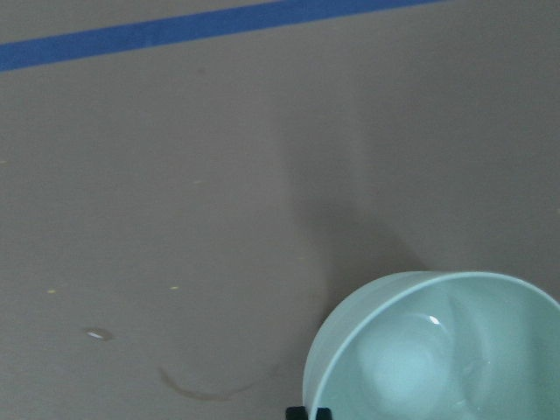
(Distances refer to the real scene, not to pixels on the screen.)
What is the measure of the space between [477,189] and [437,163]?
2.7 cm

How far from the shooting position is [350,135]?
193mm

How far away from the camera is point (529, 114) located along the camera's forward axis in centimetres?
20.6

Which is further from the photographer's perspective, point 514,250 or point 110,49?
point 514,250

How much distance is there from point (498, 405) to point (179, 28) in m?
0.229

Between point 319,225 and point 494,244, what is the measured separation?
3.77 inches

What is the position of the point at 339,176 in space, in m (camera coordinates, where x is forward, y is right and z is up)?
(0.195, 0.029, 0.017)

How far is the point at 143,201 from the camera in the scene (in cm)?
18.3

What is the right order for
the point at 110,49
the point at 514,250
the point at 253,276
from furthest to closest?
1. the point at 514,250
2. the point at 253,276
3. the point at 110,49

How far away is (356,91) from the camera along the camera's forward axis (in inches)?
7.51

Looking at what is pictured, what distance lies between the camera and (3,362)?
0.603 feet

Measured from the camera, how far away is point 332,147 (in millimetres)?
193

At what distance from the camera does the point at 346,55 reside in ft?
0.615

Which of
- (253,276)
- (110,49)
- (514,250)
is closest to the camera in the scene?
(110,49)

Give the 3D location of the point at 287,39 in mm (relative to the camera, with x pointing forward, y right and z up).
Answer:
(182, 3, 77)

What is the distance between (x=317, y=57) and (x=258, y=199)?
0.230 feet

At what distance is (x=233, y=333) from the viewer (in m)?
0.198

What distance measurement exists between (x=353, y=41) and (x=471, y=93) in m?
0.065

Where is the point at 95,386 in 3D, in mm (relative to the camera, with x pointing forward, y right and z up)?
(192, -87, -83)

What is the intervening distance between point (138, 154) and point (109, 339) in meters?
0.087

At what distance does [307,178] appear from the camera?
0.193 metres

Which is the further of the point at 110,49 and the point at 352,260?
the point at 352,260
